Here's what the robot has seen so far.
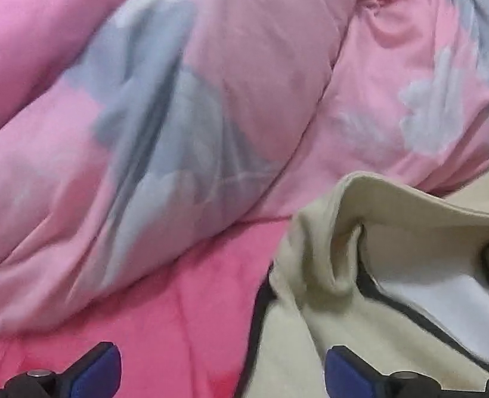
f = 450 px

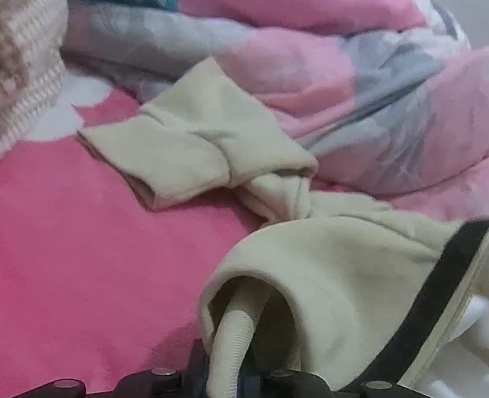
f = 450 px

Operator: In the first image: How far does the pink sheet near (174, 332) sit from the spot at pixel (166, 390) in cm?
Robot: ~4.8 centimetres
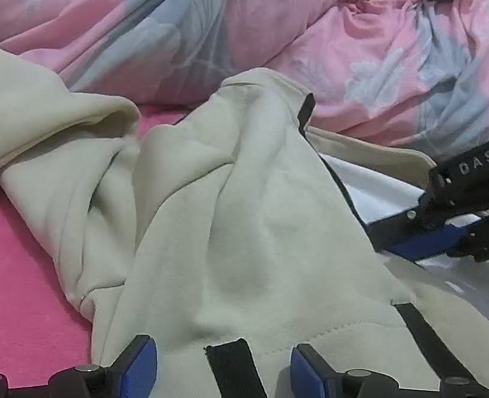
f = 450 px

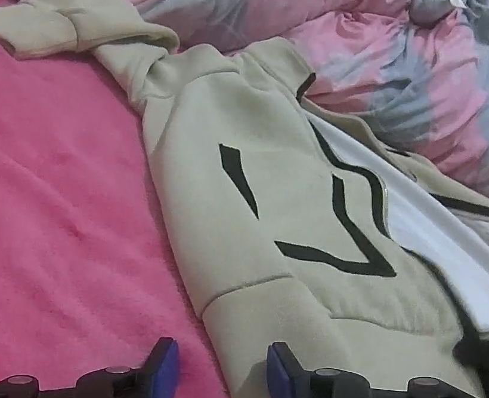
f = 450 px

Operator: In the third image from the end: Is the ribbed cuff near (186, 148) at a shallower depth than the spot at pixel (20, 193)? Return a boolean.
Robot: False
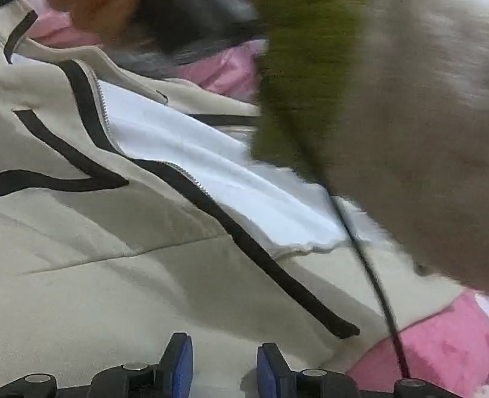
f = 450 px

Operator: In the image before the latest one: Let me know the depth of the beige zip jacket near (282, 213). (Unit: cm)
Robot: ~28.7 centimetres
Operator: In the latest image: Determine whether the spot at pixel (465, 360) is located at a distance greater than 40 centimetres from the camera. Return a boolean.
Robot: False
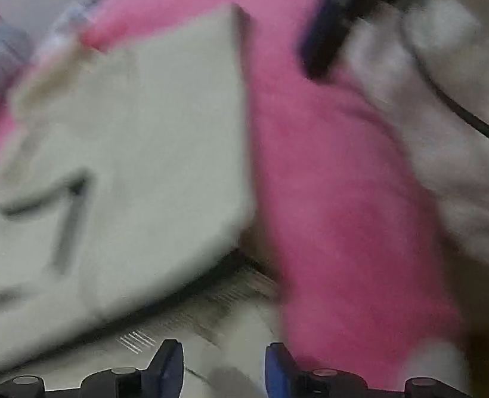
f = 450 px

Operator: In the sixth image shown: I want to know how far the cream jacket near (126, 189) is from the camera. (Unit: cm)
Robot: ~26.8 centimetres
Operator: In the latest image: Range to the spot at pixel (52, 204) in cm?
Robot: ~32.3 centimetres
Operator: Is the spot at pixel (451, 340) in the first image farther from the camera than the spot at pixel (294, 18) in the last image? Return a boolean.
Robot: False
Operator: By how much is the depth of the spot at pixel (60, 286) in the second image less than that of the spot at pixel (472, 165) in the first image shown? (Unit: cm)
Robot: 17.0 centimetres
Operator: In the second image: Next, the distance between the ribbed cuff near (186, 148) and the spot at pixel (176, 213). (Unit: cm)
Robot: ~5.8 centimetres
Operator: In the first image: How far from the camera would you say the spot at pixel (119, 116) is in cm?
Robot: ~30.8 centimetres
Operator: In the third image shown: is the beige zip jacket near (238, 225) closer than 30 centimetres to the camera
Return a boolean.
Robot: True
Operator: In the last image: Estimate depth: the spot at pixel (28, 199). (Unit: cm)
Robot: ~35.2 centimetres
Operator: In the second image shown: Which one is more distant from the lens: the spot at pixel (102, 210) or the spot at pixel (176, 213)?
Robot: The spot at pixel (176, 213)
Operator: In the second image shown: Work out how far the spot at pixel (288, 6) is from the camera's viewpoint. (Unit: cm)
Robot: ~48.6 centimetres
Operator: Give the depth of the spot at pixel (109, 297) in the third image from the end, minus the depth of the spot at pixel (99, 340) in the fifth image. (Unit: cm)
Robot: 3.5 centimetres
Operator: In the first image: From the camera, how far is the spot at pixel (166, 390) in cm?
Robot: ~24.8 centimetres
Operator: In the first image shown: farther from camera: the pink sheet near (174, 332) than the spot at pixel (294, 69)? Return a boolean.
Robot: False
